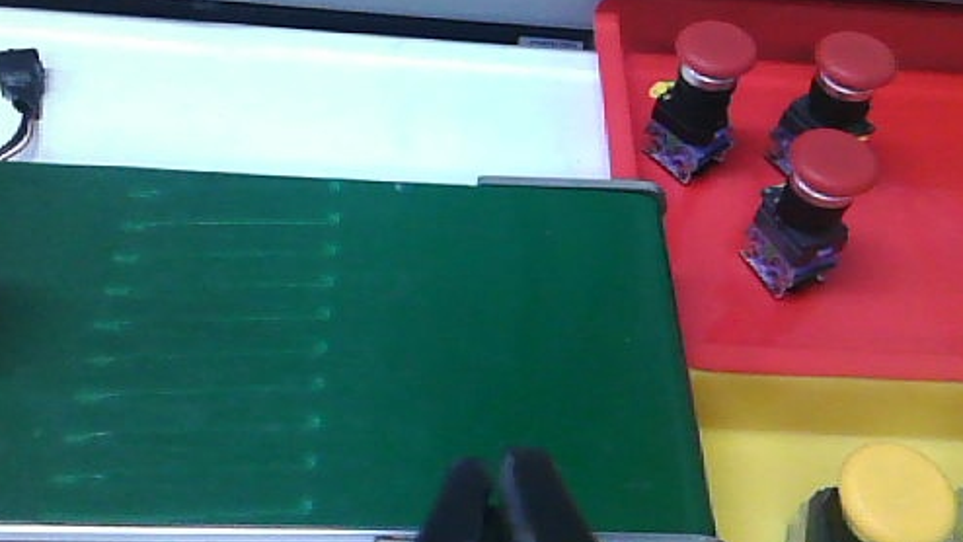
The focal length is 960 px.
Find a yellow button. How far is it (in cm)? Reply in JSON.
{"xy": [895, 494], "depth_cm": 31.2}
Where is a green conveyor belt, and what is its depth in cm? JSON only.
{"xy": [190, 348], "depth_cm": 33.5}
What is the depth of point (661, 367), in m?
0.347
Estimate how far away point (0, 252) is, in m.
0.351
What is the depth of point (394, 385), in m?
0.334
